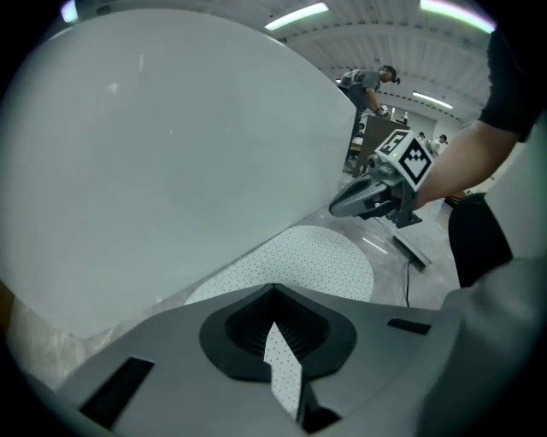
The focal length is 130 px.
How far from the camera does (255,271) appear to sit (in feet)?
1.217

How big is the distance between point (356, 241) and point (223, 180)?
53.5 centimetres

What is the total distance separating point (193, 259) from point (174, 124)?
0.293 meters

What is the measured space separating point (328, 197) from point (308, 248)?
0.398 metres

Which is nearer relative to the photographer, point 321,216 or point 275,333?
point 275,333

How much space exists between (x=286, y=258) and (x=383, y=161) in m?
0.361

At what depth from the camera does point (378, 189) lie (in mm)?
163

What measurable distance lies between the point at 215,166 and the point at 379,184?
0.293 m

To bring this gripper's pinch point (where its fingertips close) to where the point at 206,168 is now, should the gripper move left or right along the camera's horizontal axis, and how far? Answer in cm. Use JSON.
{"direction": "left", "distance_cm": 13.3}

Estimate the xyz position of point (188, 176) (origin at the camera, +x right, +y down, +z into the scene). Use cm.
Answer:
(-15.2, -8.1, 20.6)

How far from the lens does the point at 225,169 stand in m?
0.251

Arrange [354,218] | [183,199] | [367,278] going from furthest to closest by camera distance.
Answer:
[354,218] → [367,278] → [183,199]

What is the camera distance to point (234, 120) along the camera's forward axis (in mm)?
210

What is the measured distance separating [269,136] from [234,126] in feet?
0.319

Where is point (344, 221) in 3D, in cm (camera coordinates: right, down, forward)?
(34.5, 0.3, 58.0)

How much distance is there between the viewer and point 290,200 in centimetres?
46.8

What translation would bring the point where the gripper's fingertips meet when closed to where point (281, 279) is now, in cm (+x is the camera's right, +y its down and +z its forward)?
(1.9, 11.6, 24.6)

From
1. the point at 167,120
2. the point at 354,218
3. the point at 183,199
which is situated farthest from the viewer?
the point at 354,218

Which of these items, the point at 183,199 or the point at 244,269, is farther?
the point at 244,269

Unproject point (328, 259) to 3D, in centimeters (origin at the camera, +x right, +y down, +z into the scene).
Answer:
(19.2, 13.4, 41.4)

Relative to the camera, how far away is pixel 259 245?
45.4 centimetres

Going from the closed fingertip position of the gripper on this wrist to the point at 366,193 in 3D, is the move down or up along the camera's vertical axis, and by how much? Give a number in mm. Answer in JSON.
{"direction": "up", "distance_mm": 97}

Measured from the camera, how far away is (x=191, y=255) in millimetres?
285

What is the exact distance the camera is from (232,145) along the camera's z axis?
0.770ft

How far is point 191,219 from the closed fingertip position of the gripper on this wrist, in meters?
0.233

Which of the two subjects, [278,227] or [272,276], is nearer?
[272,276]

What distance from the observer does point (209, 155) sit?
0.215 metres
